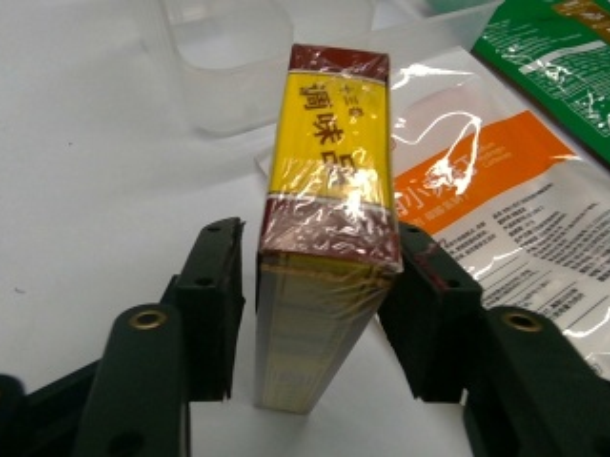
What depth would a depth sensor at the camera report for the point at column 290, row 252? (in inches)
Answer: Roughly 2.6 inches from the viewpoint.
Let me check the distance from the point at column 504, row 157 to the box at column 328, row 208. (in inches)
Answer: Approximately 7.5 inches.
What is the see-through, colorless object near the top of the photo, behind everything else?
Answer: It is a clear plastic container.
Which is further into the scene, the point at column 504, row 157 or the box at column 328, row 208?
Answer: The point at column 504, row 157 is more distant.
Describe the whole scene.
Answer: A black two-fingered gripper is positioned around a small carton above a white surface. Shiny printed packets lie to the right, one white and orange and another green. A clear plastic container sits at the back.
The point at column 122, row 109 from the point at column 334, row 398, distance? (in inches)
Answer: Estimated: 8.1 inches.
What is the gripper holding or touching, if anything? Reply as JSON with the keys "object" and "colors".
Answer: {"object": "small box wrapped in clear plastic", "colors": ["yellow", "dark red"]}
